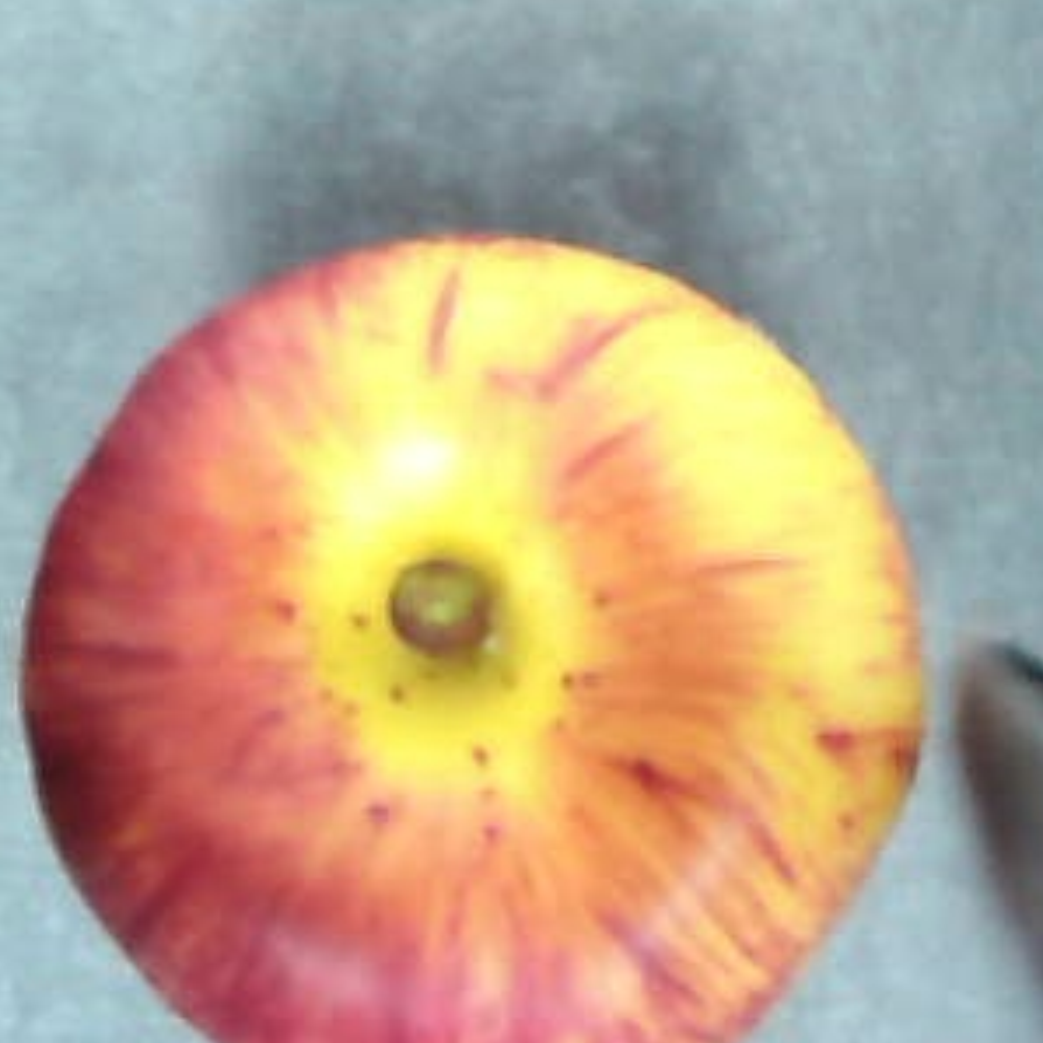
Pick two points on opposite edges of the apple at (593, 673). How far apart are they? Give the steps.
Actual size: about 6.5 cm
Edge pixels: (26, 663), (918, 679)
Size in the image = sqrt((918 - 26)^2 + (679 - 663)^2) = 892 px
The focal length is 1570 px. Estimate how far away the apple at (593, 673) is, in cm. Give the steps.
Depth = focal length * actual size / size in the image = 1570 * 6.5 / 892 = 11.4 cm
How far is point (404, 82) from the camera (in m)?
0.187
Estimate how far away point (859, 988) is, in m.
0.169
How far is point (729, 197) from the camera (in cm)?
18.0
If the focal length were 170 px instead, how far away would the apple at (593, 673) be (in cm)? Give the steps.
Depth = focal length * actual size / size in the image = 170 * 6.5 / 892 = 1.2 cm
